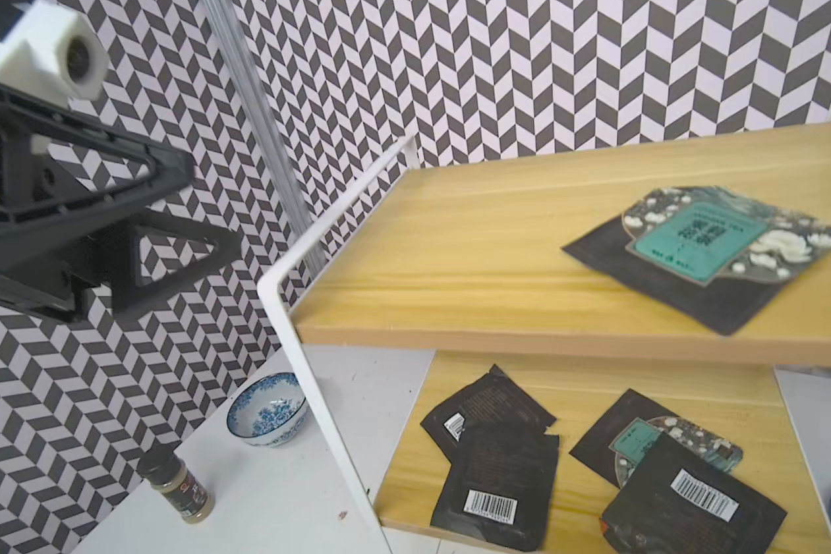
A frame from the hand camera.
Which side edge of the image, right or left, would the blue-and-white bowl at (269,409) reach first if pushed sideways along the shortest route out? Left
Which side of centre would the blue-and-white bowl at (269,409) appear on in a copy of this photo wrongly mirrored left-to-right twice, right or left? Left
